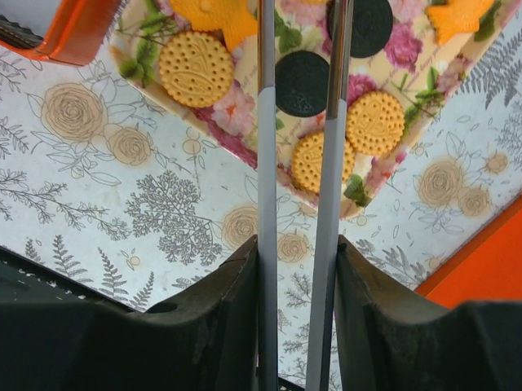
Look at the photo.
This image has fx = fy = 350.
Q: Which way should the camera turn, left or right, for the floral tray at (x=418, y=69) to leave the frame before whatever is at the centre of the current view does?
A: left
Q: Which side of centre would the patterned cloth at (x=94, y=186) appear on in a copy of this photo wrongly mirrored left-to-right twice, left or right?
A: left
